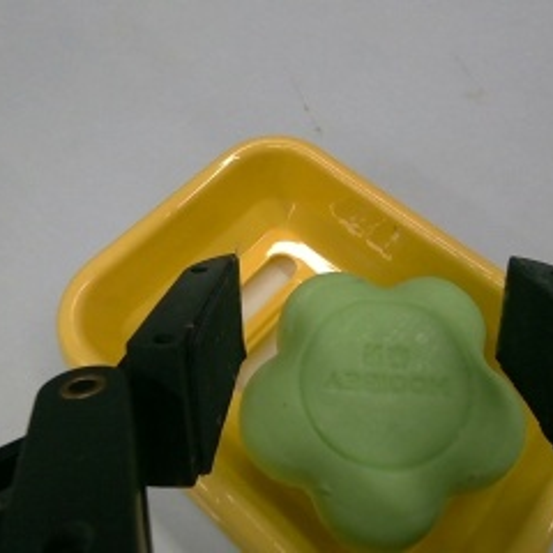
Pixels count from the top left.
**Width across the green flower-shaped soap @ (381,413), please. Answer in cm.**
Around 5.7 cm, I'd say.

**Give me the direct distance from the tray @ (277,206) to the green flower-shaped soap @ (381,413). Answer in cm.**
Around 8.7 cm, point to point.

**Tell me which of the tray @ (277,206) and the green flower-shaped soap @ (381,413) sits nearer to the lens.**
The green flower-shaped soap is nearer the lens.

